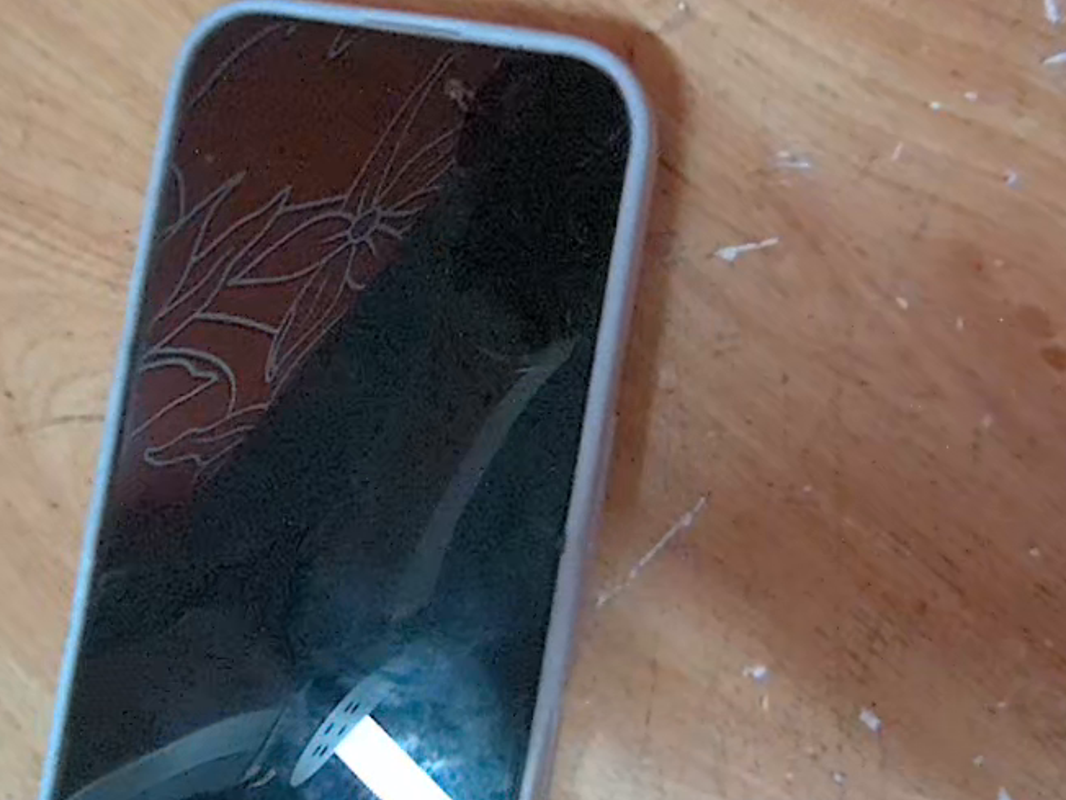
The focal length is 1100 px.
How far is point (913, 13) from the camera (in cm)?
15.8
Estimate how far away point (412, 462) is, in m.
0.15
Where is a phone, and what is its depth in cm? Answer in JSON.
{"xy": [352, 475], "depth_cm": 15.6}
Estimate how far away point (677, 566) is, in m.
0.16
